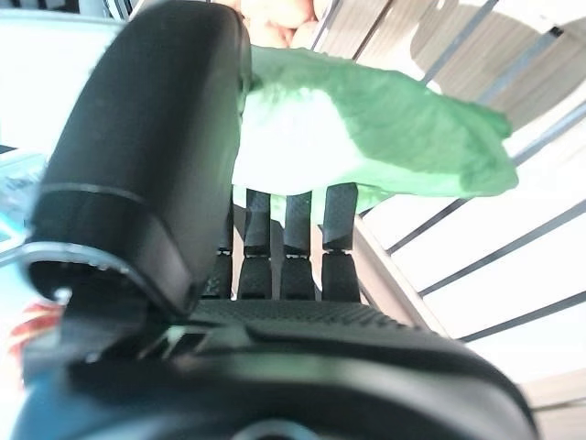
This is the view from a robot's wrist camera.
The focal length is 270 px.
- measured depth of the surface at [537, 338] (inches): 9.8
